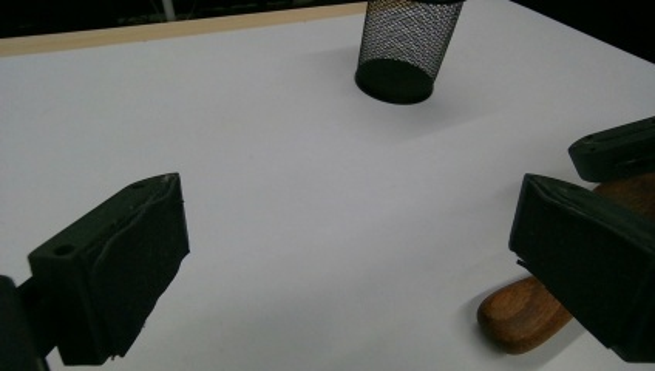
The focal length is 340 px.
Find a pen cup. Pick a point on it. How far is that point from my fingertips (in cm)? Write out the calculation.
Where the fingertips would meet: at (357, 191), depth ≈ 11.2 cm
Pen cup: at (408, 25), depth ≈ 27.8 cm
Forward = object depth − fingertip depth = 27.8 − 11.2 = 16.6 cm
Right of the fingertips ≈ 5.8 cm
Down from the fingertips ≈ -13.6 cm
Distance = √(forward² + right² + down²) = √(16.6² + 5.8² + (-13.6)²) = 22.2 cm
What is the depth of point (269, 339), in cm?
17.2
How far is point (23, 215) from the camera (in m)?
0.209
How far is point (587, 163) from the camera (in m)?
0.188
